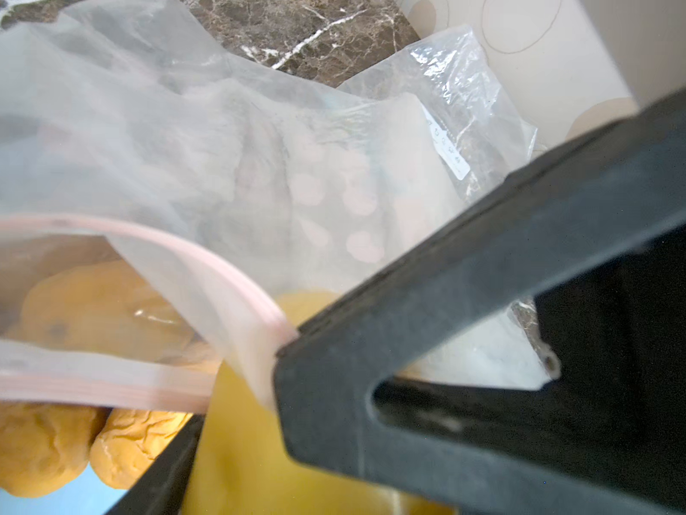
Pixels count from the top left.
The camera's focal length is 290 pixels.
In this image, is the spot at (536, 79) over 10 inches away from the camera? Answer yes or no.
yes
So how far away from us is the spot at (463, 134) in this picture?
around 17.6 inches
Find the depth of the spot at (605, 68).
around 16.5 inches
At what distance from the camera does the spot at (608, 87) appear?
around 16.8 inches
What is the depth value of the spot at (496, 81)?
around 19.2 inches
